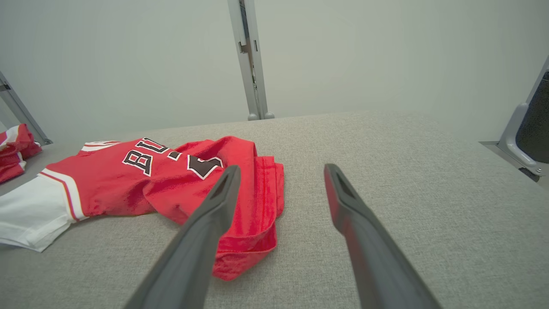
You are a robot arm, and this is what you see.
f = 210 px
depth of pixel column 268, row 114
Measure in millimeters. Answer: It's 872 mm away.
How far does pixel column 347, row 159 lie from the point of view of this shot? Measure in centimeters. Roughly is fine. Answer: Roughly 33 cm from the viewpoint.
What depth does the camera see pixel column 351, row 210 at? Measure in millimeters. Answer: 81 mm from the camera.
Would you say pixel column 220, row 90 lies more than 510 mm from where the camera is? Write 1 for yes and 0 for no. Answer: 1
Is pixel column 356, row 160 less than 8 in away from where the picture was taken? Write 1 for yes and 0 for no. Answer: 0
